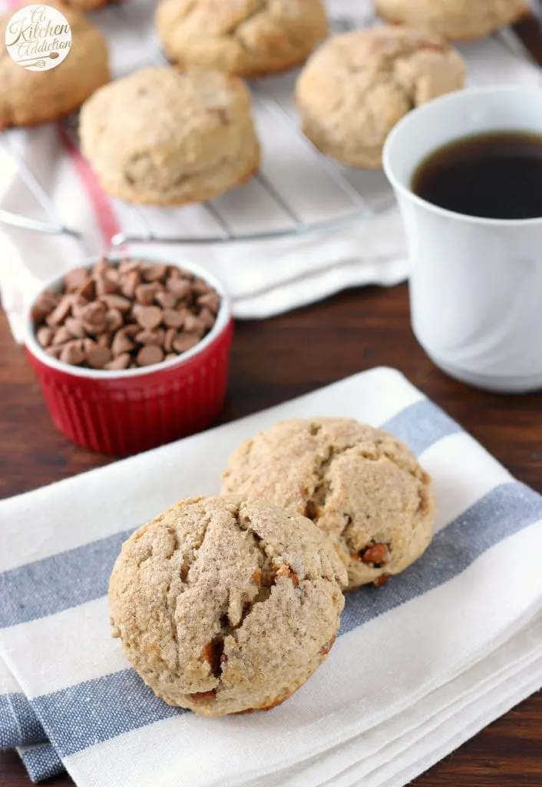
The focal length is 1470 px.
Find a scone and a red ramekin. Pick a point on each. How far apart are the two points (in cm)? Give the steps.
Scone: pixel (225, 602), depth ~ 45.8 cm
Red ramekin: pixel (138, 390), depth ~ 56.0 cm
Gap in the image plane ~ 7.6 cm
Depth gap = 56.0 - 45.8 = 10.2 cm
Total distance = sqrt(gap in the image plane**2 + depth gap**2) = sqrt(7.6**2 + 10.2**2) = 12.7 cm
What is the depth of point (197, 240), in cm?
67.2
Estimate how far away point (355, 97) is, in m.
0.661
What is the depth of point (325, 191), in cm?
70.6
